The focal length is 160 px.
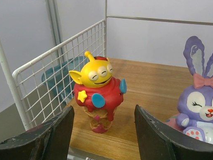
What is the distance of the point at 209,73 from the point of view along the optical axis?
129 mm

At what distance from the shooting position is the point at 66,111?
0.12 meters

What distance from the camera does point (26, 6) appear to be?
0.59 metres

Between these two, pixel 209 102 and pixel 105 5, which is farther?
pixel 105 5

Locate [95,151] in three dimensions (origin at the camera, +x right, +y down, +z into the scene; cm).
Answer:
(-0.9, 6.1, 13.5)

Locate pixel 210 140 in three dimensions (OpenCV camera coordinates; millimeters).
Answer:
(73, 42, 110)

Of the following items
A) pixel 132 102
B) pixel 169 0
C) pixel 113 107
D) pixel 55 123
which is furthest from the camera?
pixel 169 0

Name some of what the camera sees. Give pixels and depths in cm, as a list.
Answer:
- purple bunny (207, 103): 11.8 cm

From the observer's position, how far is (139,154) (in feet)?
0.43

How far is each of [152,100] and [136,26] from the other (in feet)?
1.42

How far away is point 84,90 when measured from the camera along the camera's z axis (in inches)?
4.80

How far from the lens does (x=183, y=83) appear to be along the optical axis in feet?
0.72

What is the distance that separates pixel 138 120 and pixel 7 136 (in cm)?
46.1

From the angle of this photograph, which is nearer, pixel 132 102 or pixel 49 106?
pixel 132 102

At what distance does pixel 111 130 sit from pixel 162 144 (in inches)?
3.22

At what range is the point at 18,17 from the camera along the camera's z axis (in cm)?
56.9

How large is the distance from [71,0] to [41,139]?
64.8 centimetres

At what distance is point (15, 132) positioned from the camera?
1.520 ft
